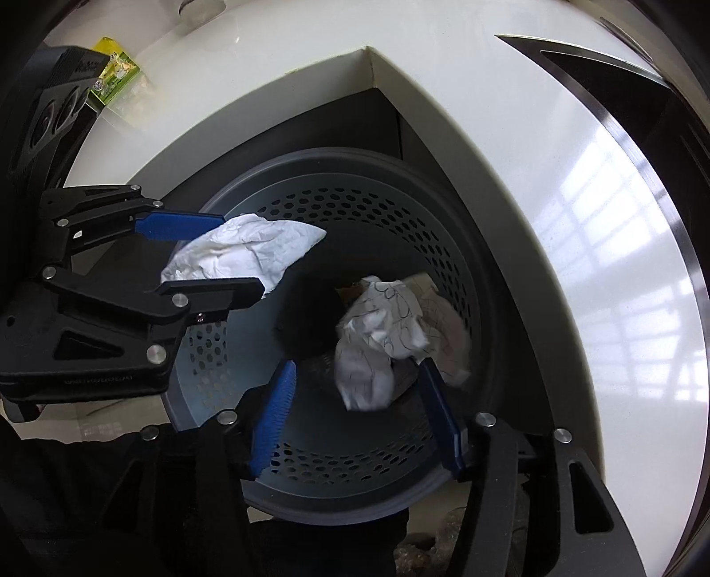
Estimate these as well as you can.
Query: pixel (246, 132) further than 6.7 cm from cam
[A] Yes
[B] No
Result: A
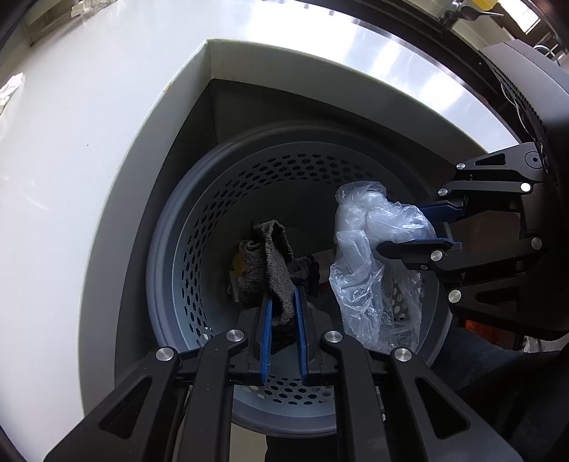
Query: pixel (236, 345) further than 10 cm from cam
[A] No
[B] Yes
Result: A
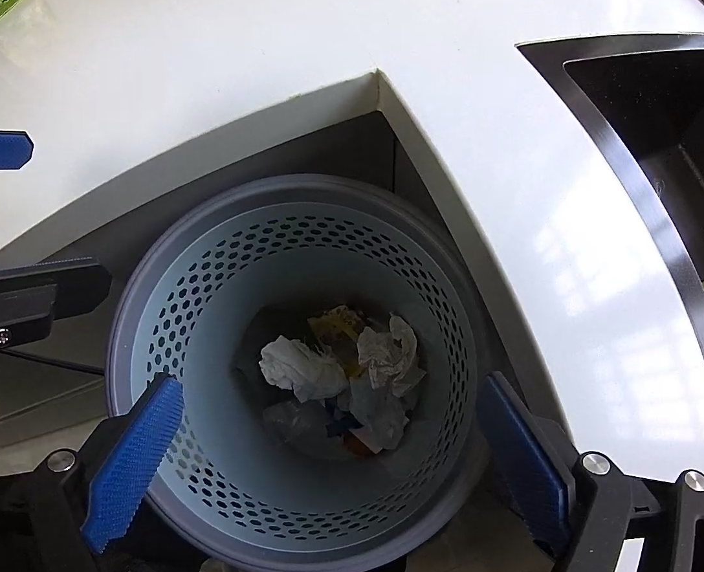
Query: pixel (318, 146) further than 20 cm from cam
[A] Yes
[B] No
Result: A
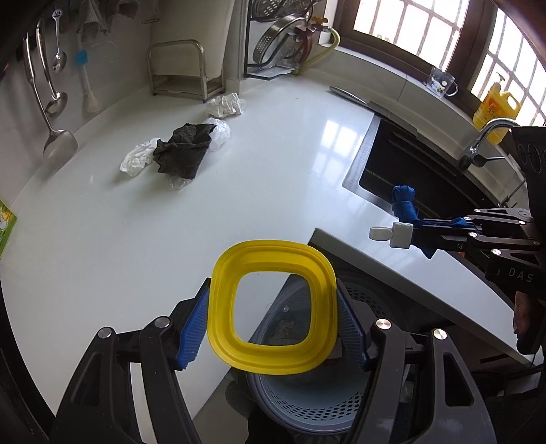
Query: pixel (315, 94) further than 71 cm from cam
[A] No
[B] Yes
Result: A
